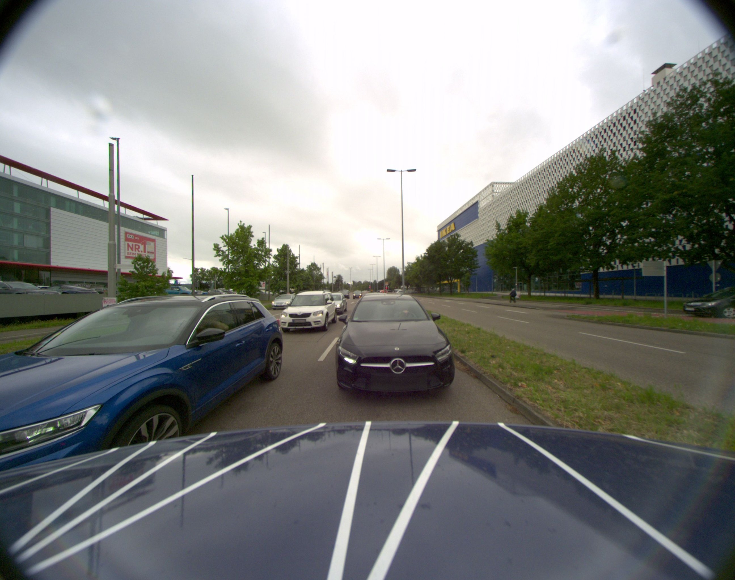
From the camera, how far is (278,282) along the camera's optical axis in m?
47.2

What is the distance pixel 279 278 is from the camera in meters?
47.0

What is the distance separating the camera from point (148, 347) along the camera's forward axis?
3.63m

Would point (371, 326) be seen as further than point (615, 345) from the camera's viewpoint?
No

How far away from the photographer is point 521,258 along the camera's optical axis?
3990 centimetres

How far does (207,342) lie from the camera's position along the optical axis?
10.7ft

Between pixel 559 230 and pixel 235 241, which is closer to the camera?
pixel 559 230

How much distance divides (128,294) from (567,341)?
24.4 m

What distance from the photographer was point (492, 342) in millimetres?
7203

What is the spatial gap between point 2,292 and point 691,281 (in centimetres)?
6292

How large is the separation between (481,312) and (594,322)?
6650 millimetres

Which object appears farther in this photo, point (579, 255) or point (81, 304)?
point (579, 255)

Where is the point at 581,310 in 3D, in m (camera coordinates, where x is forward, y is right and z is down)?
(20.18, 16.62, 1.40)

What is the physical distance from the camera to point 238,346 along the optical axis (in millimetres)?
3512

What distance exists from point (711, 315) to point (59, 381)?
2331 centimetres

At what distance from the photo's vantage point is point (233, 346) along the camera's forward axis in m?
3.42

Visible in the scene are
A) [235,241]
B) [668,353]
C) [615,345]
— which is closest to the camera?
[668,353]

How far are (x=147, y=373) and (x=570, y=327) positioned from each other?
47.6ft

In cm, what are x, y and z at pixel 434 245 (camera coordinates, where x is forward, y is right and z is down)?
(7042, 1790, -1293)

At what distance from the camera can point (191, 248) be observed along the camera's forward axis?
21.3 metres

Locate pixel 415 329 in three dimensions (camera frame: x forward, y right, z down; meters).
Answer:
(4.62, 0.83, 0.65)

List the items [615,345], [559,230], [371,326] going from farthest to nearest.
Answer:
[559,230]
[615,345]
[371,326]

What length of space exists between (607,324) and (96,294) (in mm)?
32999
